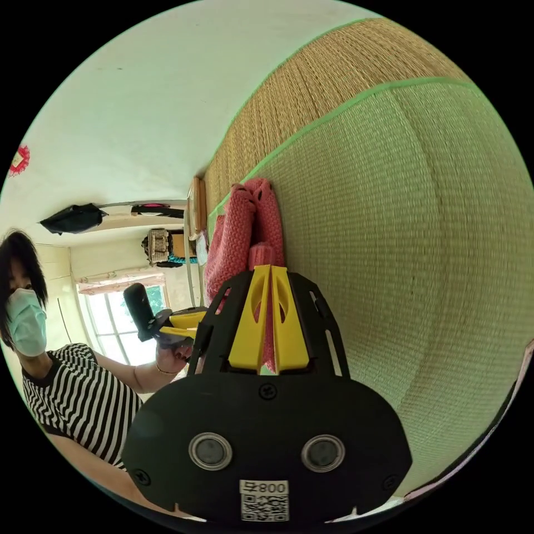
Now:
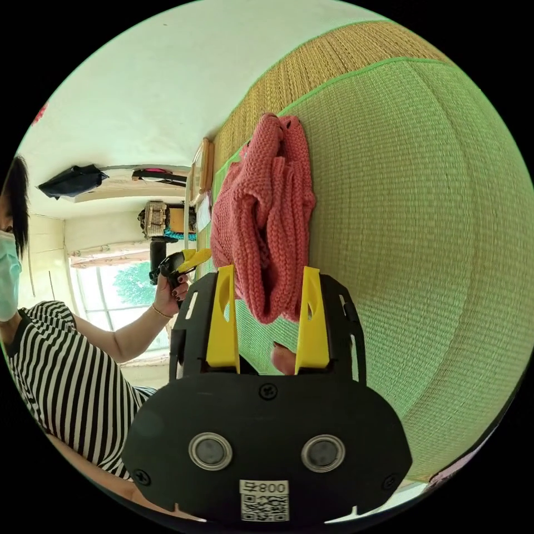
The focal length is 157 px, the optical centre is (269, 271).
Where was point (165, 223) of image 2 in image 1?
[168, 249]
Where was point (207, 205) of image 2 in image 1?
[204, 244]
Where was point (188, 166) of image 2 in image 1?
[184, 200]
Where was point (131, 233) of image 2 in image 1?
[136, 259]
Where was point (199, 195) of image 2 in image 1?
[196, 234]
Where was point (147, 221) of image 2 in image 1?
[150, 249]
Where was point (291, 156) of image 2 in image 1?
[264, 233]
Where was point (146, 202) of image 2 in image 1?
[148, 230]
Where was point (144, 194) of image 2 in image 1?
[146, 224]
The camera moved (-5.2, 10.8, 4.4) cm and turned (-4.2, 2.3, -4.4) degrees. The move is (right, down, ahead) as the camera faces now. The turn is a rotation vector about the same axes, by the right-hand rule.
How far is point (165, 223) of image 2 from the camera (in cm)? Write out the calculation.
In image 1: (168, 249)
Lens distortion: too large to triangulate
Estimated depth: about 200.9 cm
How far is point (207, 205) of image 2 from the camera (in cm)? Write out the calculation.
In image 1: (204, 244)
Lens distortion: too large to triangulate
Estimated depth: about 72.4 cm
